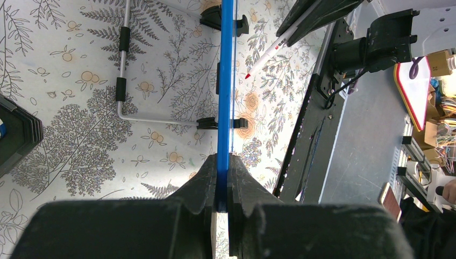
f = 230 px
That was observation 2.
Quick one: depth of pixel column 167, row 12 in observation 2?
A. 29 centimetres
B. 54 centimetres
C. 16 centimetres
A.

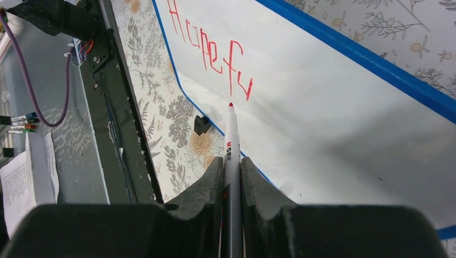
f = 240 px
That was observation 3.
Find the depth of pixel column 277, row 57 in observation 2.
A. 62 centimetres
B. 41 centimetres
B.

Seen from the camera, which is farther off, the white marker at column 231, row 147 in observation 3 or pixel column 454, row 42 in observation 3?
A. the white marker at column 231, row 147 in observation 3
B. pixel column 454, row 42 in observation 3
B.

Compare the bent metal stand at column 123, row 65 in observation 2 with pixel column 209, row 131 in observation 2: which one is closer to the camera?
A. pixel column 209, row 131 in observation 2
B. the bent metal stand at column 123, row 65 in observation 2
B.

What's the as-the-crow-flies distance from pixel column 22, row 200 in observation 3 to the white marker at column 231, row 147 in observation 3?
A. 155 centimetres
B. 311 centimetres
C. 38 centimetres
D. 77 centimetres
D.

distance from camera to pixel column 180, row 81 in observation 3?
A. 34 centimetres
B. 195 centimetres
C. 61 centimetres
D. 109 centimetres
A.

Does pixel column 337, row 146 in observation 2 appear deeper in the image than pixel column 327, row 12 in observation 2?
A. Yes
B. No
A.

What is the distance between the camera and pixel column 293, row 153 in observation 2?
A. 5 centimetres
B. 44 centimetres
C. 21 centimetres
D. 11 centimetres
B.

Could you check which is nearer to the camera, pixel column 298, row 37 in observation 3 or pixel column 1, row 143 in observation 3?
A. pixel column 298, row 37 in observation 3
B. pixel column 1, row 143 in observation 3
A.

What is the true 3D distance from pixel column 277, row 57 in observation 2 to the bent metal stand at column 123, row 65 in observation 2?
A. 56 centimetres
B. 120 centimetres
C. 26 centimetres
C.

